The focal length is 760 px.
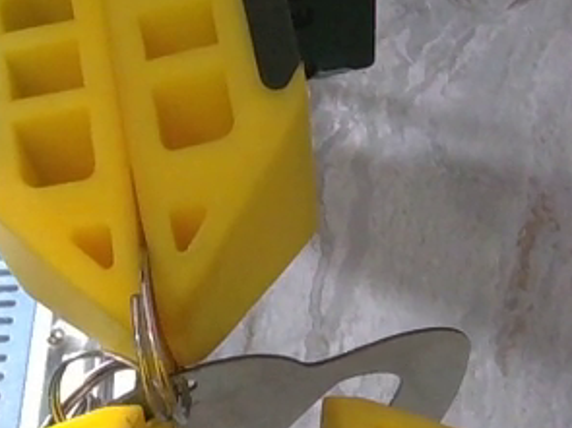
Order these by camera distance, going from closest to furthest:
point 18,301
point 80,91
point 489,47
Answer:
point 80,91 < point 18,301 < point 489,47

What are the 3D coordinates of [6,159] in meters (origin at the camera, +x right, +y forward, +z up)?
(-0.037, 0.097, 0.007)

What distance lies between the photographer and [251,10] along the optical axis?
0.104m

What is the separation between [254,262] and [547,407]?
34.6 centimetres

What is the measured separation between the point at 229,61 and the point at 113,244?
0.095 ft

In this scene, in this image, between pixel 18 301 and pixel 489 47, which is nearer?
pixel 18 301

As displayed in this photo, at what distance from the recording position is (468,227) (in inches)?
18.52

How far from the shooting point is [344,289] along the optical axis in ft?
1.462

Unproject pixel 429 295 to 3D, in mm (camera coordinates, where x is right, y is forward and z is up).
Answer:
(81, 445, -46)

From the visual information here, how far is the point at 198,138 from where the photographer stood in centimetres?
10.7

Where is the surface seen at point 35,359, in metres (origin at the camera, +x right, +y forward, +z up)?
(-0.140, 0.419, -0.081)

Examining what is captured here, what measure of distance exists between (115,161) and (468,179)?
416mm

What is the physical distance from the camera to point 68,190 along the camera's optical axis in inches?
3.79

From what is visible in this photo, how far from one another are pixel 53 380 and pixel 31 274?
32.0 cm

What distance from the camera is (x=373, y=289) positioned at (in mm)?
446

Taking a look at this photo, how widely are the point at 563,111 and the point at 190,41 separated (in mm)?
465

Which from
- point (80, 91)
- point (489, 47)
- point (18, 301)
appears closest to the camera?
point (80, 91)

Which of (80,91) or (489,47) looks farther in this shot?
(489,47)

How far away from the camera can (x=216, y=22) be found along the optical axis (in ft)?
0.337

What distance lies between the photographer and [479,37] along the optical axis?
0.565 meters

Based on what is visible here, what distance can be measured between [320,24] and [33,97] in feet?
0.249

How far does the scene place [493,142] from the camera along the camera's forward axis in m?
0.508
